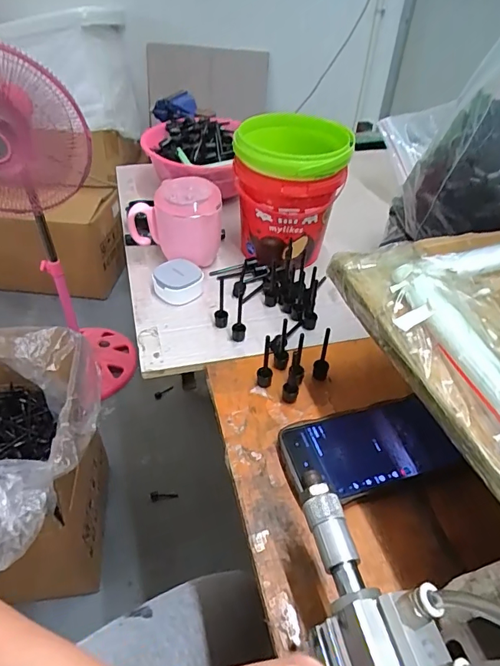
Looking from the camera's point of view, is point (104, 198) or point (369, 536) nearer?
point (369, 536)

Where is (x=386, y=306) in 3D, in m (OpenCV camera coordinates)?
(0.098, -0.019, 0.331)

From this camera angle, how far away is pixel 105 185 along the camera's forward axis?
1.48 metres

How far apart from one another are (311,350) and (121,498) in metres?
0.82

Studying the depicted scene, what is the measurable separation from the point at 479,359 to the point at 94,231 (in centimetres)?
132.8

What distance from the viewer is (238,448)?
39.8cm

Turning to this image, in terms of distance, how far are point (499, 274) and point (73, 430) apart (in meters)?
0.62

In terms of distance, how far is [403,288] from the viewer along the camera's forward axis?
33.4 centimetres

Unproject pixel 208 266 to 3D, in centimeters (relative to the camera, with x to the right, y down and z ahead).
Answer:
(-5.3, -8.4, 58.6)

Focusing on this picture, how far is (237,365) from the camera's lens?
1.533 feet

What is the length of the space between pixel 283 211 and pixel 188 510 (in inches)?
33.02

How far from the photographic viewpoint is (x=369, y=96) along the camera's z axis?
167.3 cm

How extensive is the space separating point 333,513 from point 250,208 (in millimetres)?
368

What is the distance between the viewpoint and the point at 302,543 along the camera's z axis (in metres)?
0.34

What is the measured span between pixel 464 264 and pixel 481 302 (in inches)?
1.52

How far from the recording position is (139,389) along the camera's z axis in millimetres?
1344

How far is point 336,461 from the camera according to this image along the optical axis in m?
0.38

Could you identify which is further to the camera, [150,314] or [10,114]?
[10,114]

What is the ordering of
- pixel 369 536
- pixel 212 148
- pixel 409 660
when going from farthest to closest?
1. pixel 212 148
2. pixel 369 536
3. pixel 409 660

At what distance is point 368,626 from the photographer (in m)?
0.22

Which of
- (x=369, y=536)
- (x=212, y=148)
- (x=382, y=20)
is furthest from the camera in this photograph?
(x=382, y=20)

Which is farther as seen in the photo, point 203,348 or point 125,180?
point 125,180

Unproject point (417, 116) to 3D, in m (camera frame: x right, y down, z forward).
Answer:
(0.255, -0.329, 0.701)
